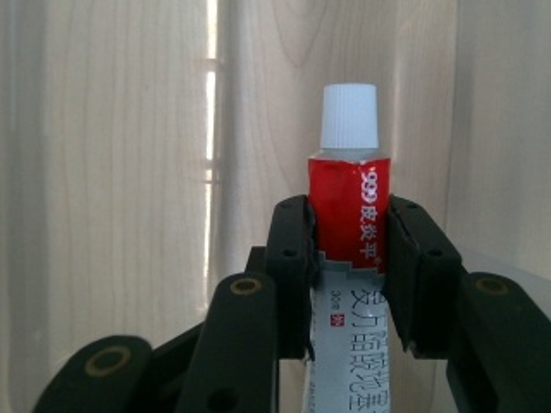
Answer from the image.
Is the spot at pixel (519, 253) more distant from the camera than 10cm? Return a boolean. Answer: True
camera to the spot at pixel (136, 83) distance pls
I need it in cm. Answer: 14.9cm
Does the spot at pixel (253, 212) lie farther from the camera than the spot at pixel (470, 370)? Return a boolean. Answer: True
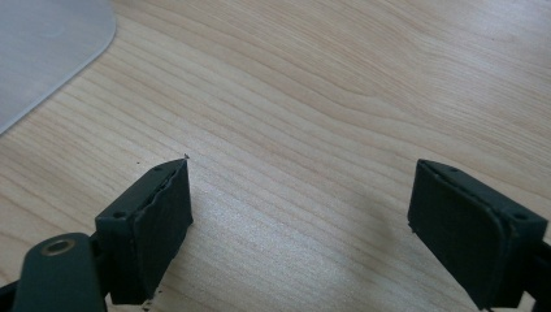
Is the spot at pixel (485, 79) more distant from the camera than 35cm? Return a boolean. Answer: False
camera to the spot at pixel (157, 242) distance pls
I need it in cm. Answer: 6.7cm
Does the spot at pixel (69, 47) lie farther from the camera than the spot at pixel (447, 267)? Return a boolean. Answer: True
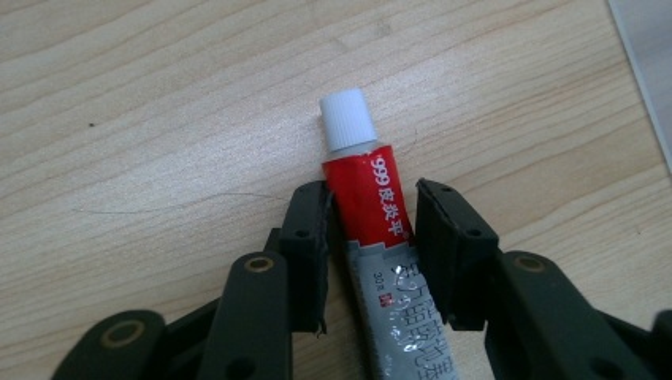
Is the spot at pixel (219, 127) more distant from the camera than 5cm? Return a boolean. Answer: True
camera to the spot at pixel (601, 114) distance pls
I need it in cm. Answer: 12.3cm
